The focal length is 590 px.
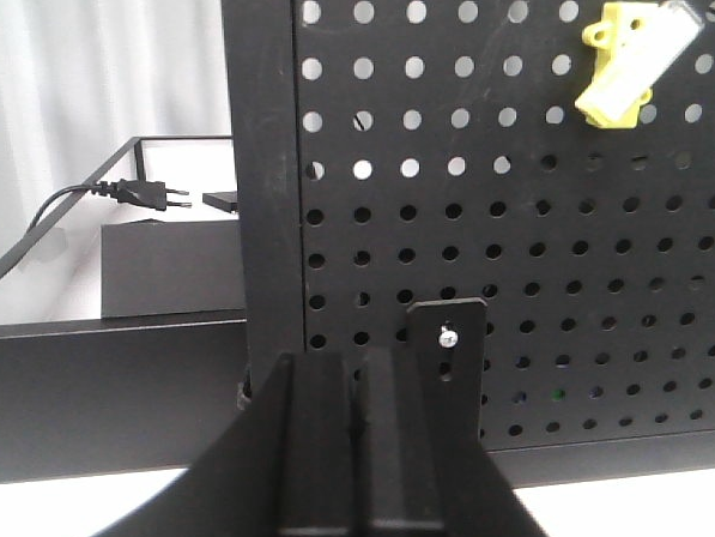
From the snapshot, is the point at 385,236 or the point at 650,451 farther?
the point at 650,451

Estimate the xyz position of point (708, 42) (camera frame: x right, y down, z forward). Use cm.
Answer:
(11.4, -7.4, 19.1)

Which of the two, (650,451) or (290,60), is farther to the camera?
(650,451)

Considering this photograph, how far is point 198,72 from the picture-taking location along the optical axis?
0.837m

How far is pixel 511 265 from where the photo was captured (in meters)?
0.216

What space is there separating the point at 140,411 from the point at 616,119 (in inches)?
8.53

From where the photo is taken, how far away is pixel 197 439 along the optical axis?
0.880 feet

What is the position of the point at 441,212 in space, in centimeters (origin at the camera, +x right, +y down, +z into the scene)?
(2.9, -1.9, 20.4)

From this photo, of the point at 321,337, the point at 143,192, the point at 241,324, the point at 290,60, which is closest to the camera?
the point at 290,60

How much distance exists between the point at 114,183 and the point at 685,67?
1.170ft

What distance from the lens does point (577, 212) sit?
21.0cm

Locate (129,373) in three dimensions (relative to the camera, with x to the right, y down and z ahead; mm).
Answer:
(-95, 44, 249)

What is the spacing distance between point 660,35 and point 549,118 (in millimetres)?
39

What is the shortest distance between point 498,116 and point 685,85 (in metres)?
0.064

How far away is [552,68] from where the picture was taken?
0.189 meters

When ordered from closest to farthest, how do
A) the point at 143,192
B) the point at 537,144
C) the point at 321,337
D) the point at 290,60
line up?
the point at 290,60
the point at 537,144
the point at 321,337
the point at 143,192

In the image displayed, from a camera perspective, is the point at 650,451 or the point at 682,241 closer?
the point at 682,241

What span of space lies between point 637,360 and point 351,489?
0.659ft

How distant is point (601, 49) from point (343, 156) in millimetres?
87

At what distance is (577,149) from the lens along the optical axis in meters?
0.201

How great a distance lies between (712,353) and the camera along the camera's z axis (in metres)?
0.244

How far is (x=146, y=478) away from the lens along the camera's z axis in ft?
0.881

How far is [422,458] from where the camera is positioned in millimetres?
80
